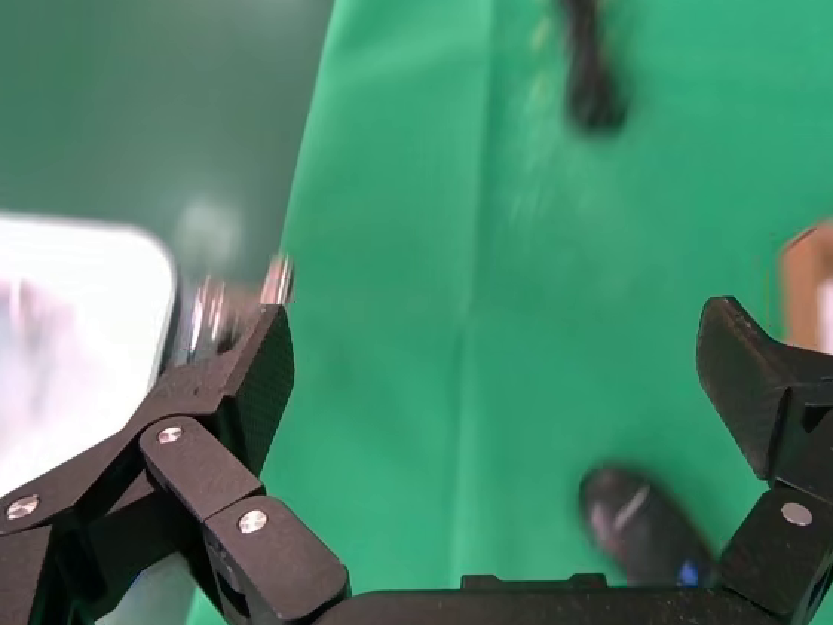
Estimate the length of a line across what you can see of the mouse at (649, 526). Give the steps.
Actual size ≈ 5.8 cm
Edges: (610, 560), (677, 503)
Apparent size = √((677 − 610)² + (560 − 503)²) = 88 px
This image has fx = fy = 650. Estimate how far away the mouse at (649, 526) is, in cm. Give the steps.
Depth = focal length × actual size ÷ apparent size = 650 × 5.8 ÷ 88 = 42.8 cm
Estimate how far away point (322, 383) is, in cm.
45.7
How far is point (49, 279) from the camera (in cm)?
46.5
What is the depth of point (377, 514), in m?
0.43
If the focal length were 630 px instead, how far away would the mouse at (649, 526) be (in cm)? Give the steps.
Depth = focal length × actual size ÷ apparent size = 630 × 5.8 ÷ 88 = 41.5 cm
